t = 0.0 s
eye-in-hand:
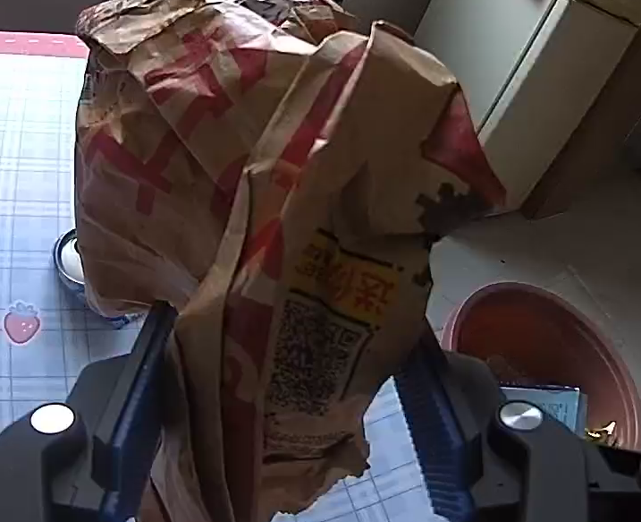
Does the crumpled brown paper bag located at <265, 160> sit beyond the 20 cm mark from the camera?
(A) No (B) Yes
A

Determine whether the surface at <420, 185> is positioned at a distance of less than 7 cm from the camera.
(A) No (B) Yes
A

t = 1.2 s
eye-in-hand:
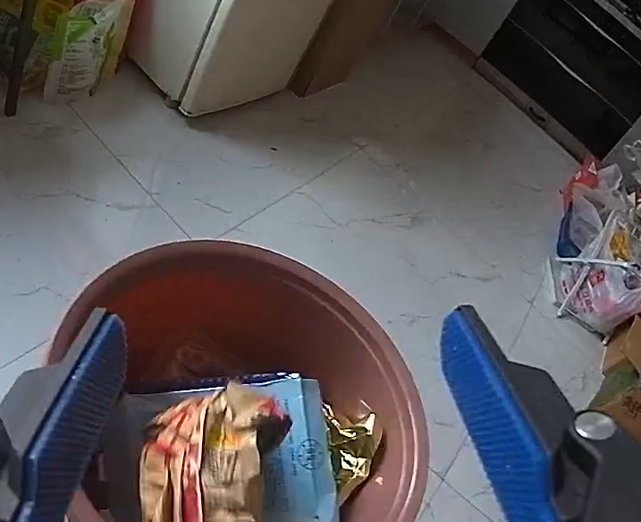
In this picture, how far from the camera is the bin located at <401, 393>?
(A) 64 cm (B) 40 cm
B

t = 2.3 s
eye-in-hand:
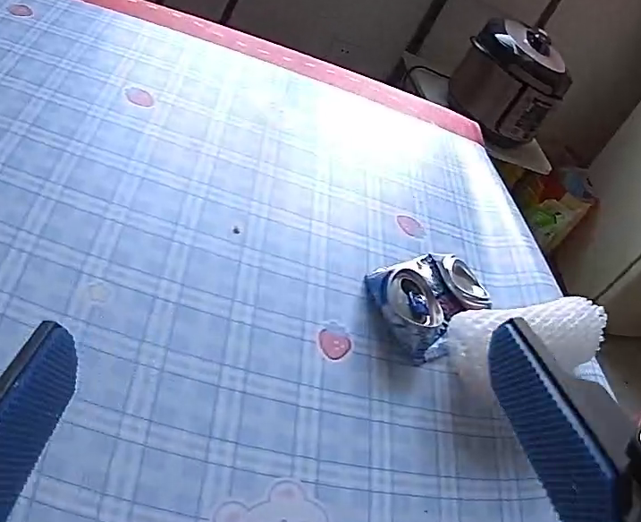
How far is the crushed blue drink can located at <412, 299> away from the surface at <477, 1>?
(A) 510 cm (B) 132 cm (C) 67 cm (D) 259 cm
B

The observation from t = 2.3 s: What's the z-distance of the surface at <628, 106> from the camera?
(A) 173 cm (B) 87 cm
A

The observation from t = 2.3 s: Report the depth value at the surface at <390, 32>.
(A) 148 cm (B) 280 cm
A

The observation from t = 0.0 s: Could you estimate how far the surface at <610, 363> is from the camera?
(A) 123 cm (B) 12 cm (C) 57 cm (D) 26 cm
C

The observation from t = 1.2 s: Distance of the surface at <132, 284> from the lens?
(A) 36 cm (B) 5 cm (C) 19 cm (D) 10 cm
A

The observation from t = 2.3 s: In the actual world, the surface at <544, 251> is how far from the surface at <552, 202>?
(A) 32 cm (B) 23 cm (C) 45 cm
B

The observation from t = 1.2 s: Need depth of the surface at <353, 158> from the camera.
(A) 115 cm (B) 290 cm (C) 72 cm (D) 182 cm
D

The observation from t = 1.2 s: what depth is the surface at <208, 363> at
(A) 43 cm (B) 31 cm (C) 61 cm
A

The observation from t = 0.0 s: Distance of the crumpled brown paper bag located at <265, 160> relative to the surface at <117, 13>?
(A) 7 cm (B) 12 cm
A

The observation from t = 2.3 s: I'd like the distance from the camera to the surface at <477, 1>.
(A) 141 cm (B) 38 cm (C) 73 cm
A

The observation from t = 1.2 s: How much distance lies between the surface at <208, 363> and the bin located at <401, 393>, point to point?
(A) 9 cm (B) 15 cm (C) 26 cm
B

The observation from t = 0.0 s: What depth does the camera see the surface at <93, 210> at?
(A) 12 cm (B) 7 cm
A

